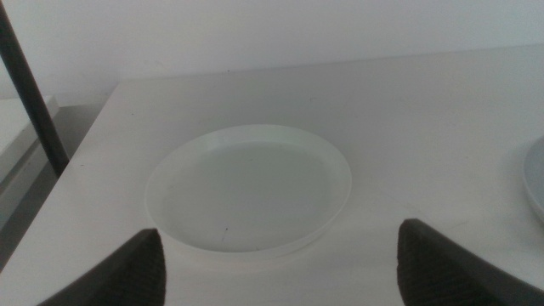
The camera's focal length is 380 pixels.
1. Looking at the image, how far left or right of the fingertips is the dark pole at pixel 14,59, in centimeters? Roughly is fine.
It's 25 centimeters left.
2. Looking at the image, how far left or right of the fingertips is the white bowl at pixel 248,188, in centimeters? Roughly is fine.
It's 3 centimeters left.
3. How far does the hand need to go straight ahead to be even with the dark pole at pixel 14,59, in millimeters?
Still 275 millimeters.
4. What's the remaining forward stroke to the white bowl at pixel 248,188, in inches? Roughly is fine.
Something like 9 inches.
